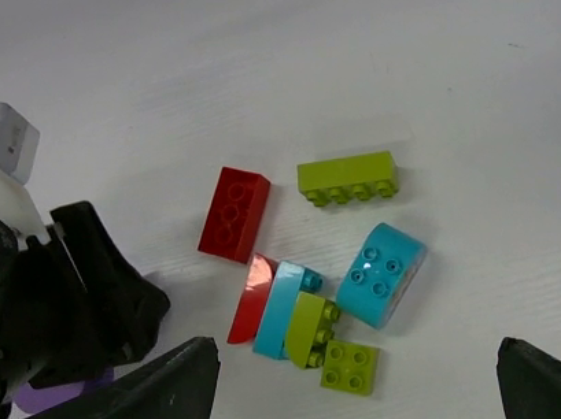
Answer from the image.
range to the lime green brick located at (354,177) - 35 cm
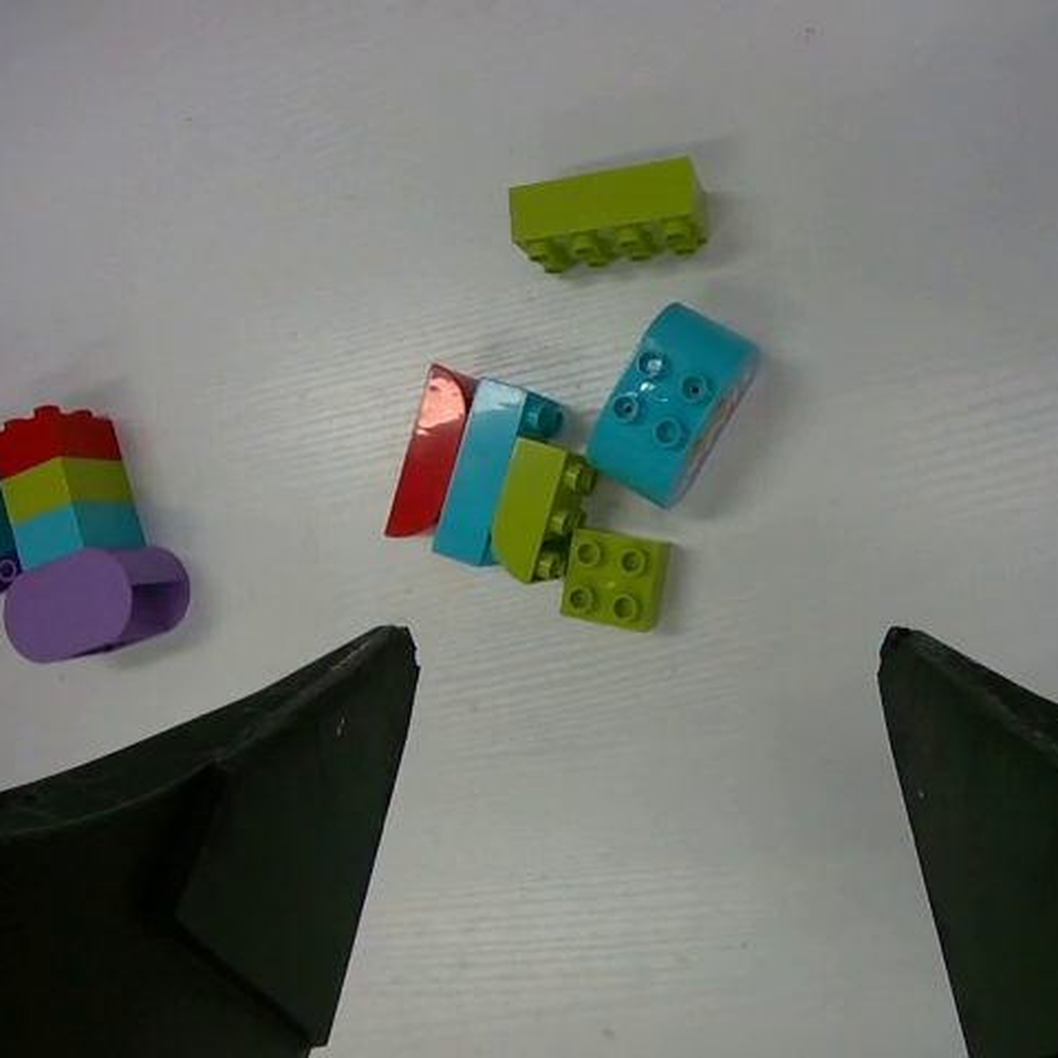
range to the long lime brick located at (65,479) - 34 cm
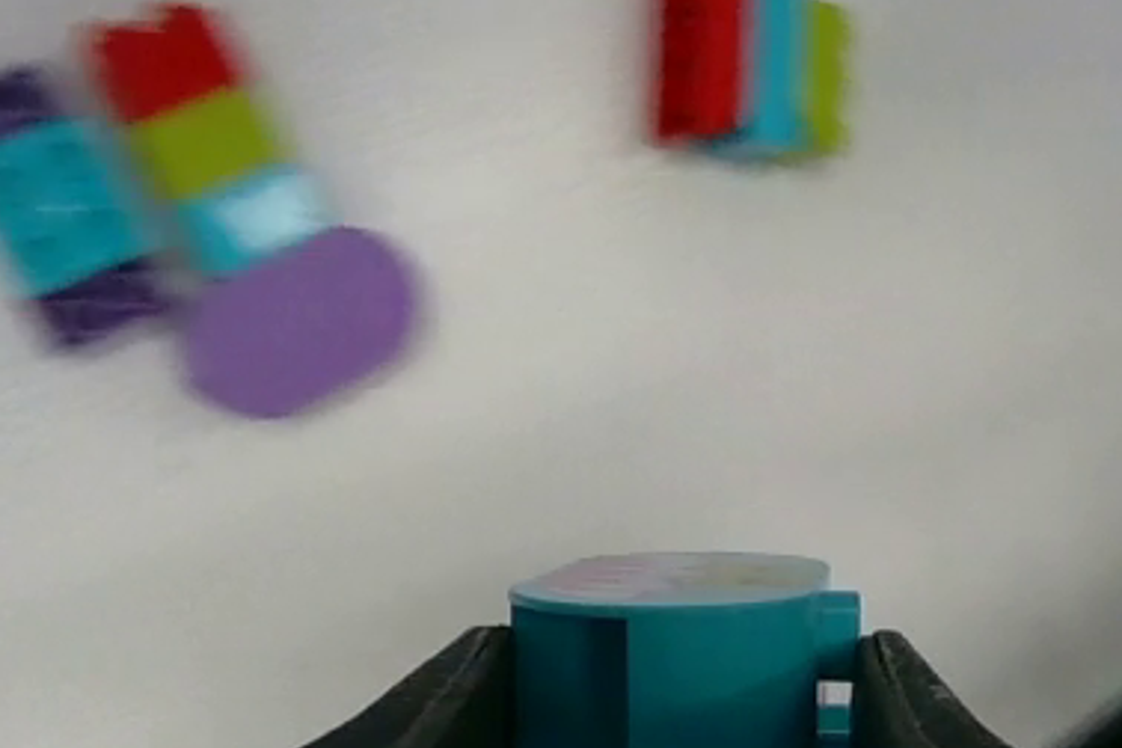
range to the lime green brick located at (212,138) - 28 cm
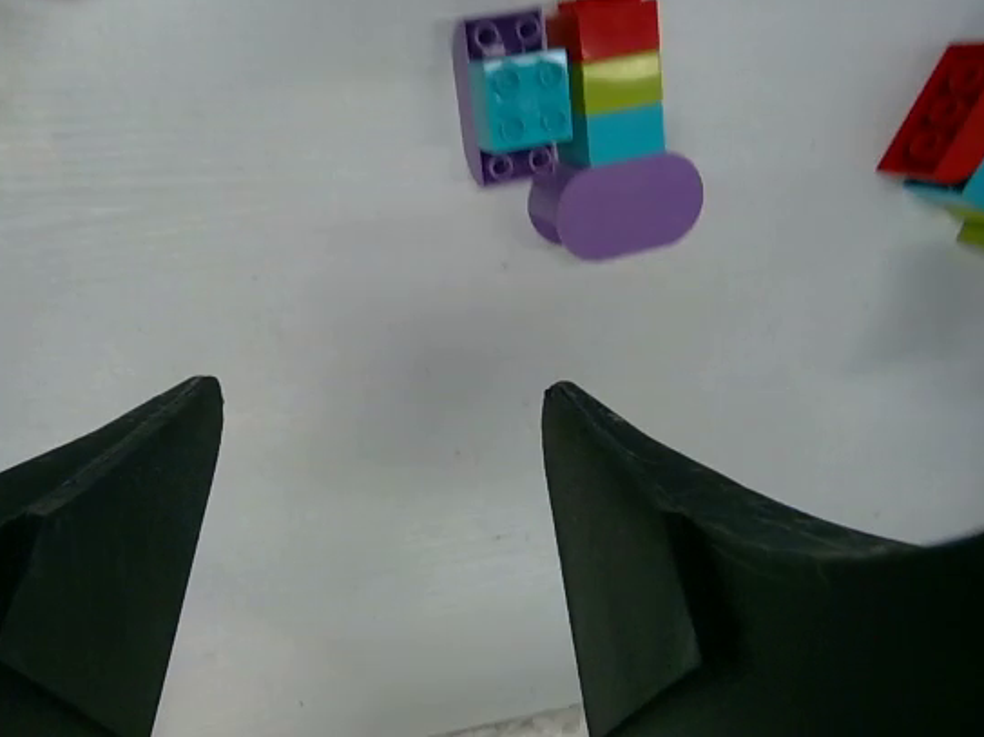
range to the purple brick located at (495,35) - 25 cm
